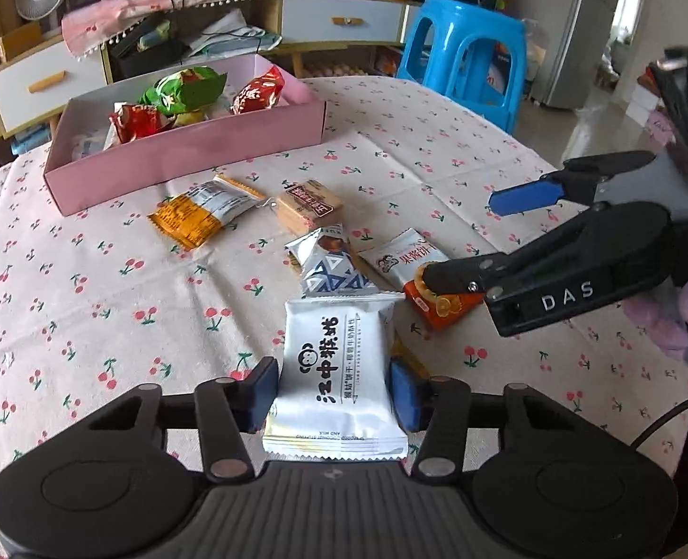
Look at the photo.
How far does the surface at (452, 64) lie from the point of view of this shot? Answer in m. 0.813m.
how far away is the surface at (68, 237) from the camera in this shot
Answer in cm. 20.5cm.
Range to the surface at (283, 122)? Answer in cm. 27.8cm.
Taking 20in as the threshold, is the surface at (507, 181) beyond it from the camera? No.
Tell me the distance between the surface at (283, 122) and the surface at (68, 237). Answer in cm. 20.0cm.
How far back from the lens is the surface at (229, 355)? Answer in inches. 6.7in.
